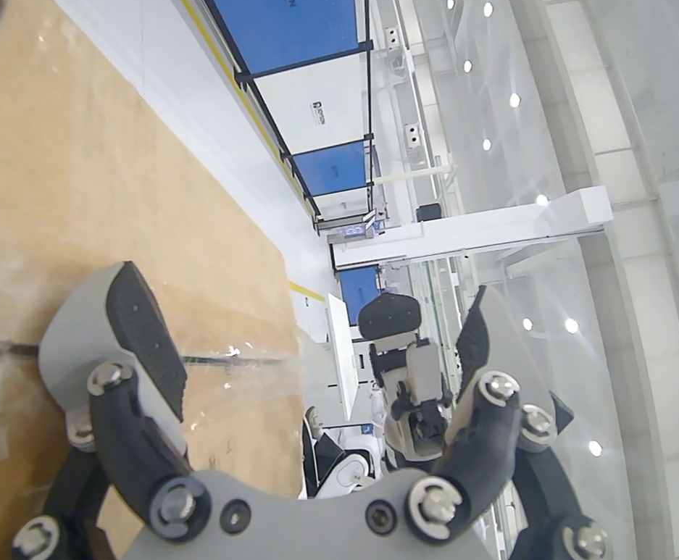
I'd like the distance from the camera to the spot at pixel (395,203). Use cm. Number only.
947.8
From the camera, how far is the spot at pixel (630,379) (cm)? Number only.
767.2
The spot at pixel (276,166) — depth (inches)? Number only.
159.5
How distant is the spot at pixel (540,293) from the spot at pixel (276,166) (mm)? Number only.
8556
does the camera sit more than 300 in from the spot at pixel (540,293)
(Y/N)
Y
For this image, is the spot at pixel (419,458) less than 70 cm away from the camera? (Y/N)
Y
